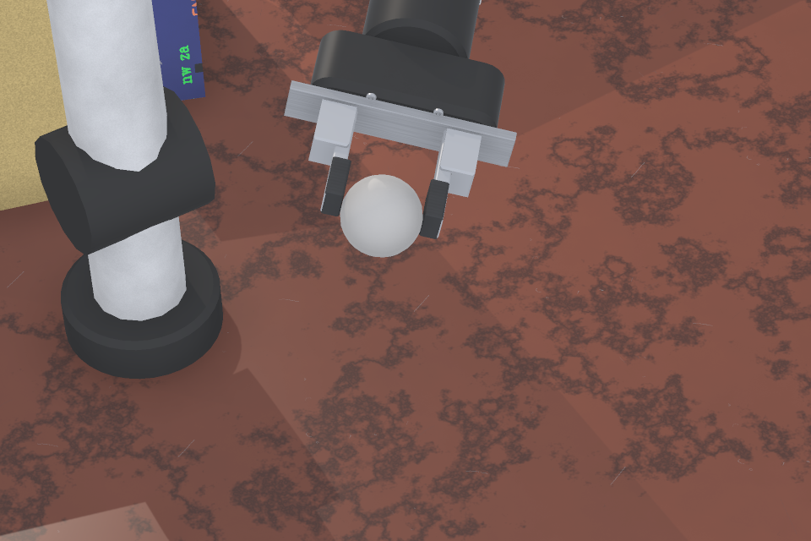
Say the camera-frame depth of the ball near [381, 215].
The ball near [381, 215] sits about 1.38 m away.

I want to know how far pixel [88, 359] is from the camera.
Maybe 1.83 m.

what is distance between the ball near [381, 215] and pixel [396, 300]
It comes to 0.50 m.

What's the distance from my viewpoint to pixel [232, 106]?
2.00 m, roughly.

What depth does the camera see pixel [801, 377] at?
Close to 1.82 m.

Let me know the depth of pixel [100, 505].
It's about 1.76 m away.

